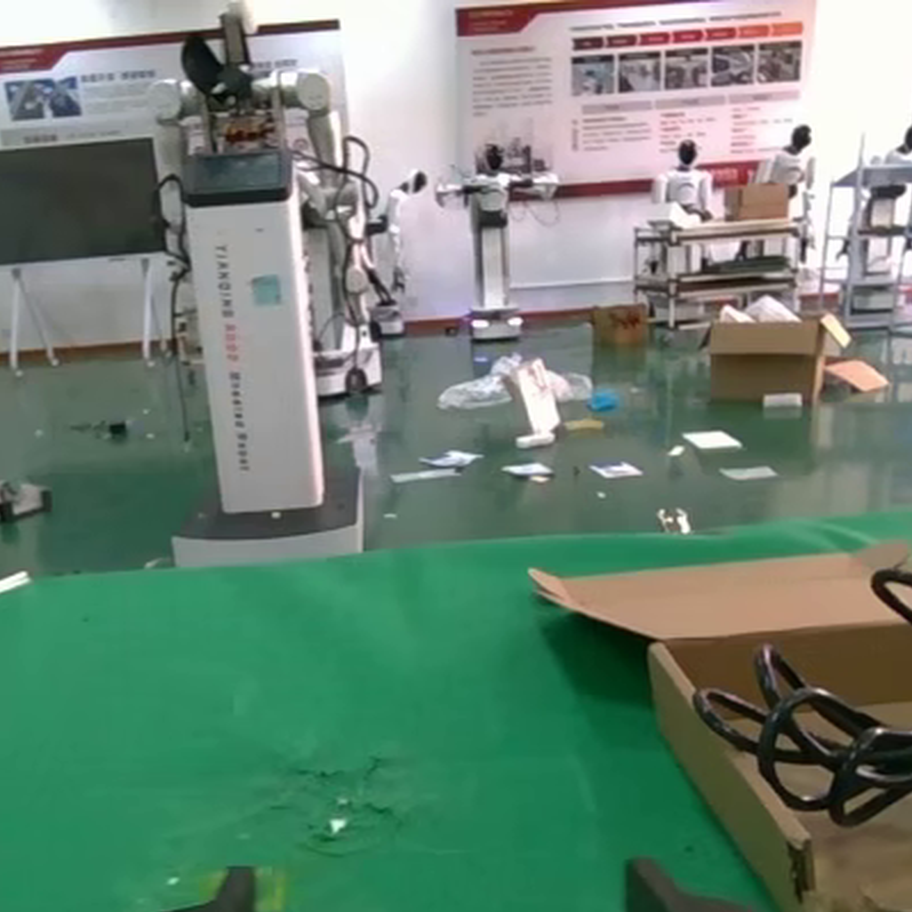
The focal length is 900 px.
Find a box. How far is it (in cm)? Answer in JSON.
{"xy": [760, 360], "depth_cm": 420.7}
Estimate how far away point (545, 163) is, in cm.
596.3
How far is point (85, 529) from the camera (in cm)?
338.7
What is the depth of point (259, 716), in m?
0.573
